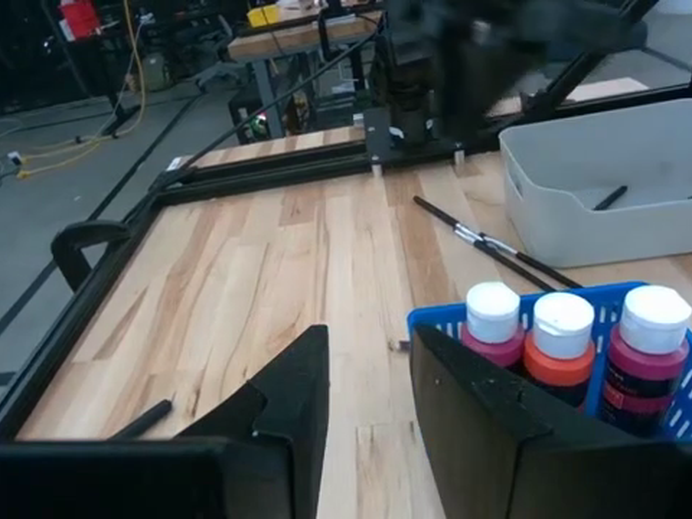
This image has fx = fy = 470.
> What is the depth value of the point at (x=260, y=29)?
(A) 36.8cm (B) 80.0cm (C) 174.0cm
C
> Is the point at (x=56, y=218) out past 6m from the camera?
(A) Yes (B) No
B
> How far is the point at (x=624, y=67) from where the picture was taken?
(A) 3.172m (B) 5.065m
A
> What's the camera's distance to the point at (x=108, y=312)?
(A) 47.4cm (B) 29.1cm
A
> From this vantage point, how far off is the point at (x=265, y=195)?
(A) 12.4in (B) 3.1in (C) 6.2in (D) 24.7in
D
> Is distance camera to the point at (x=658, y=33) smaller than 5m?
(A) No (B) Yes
B
